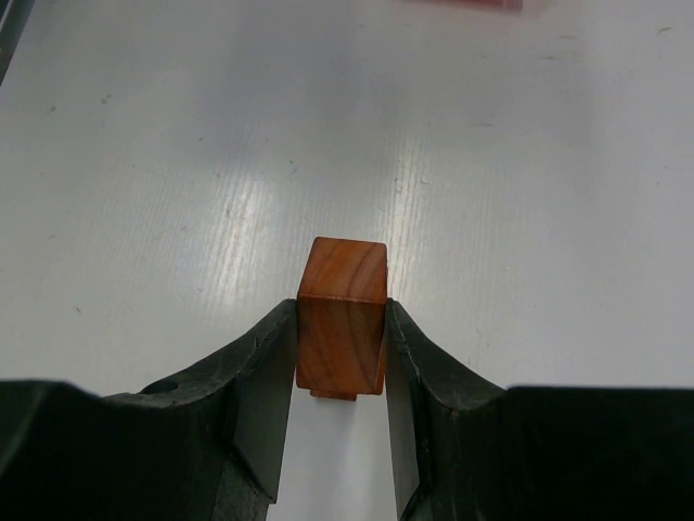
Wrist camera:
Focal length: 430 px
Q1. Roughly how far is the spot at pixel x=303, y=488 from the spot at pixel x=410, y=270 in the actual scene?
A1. 0.158 m.

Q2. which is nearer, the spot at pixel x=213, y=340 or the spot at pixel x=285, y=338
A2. The spot at pixel x=285, y=338.

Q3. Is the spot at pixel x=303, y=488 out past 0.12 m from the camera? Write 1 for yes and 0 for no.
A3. 1

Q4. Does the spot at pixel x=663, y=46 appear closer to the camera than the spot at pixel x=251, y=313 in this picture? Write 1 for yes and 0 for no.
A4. 0

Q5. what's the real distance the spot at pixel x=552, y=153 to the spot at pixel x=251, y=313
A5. 0.258 m.

